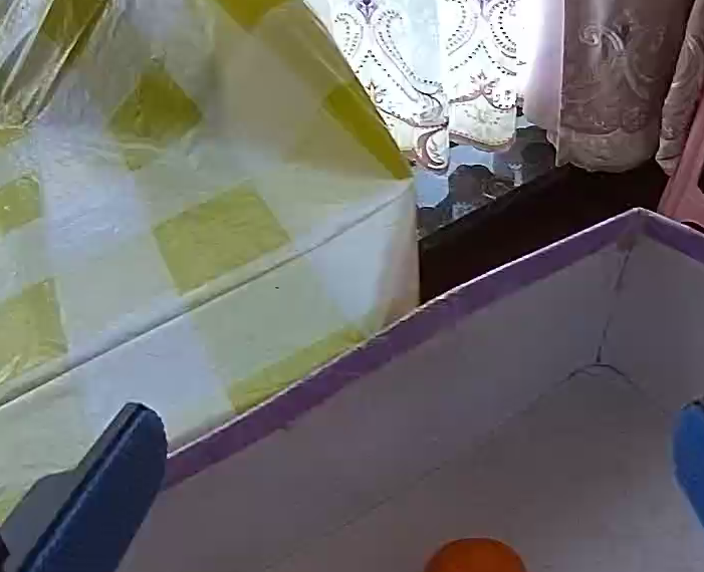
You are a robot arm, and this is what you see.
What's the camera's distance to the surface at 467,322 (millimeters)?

roughly 247 millimeters

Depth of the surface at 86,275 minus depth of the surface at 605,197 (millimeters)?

roughly -928 millimeters

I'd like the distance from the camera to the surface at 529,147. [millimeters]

roughly 1245 millimeters

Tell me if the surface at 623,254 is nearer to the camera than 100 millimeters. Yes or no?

no

